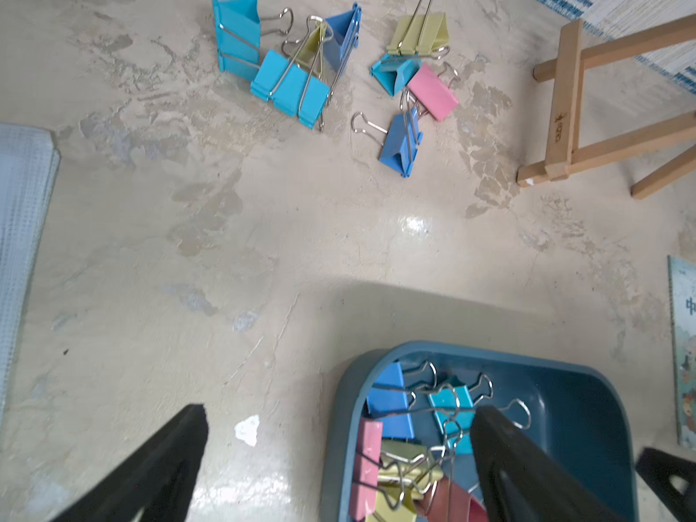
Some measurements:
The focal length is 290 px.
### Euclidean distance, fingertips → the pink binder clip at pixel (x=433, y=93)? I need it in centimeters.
The gap is 28.8 centimeters.

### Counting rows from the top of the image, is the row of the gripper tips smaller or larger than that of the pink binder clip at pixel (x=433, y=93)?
The row number is larger for the gripper tips.

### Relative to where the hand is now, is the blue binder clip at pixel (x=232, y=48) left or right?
Confirmed: left.

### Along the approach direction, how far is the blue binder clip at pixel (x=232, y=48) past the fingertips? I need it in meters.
0.196 meters in the pointing direction.

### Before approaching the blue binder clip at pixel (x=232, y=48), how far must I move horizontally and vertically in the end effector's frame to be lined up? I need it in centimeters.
The gripper should go 8.2 centimeters left and 11.7 centimeters up.

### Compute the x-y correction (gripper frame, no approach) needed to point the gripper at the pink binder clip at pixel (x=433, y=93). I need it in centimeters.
To center the pink binder clip at pixel (x=433, y=93) on the tool axis, the gripper moves 8.8 centimeters right and 9.0 centimeters up.

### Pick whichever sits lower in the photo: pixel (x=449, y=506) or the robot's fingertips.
Pixel (x=449, y=506) is lower in the photo.

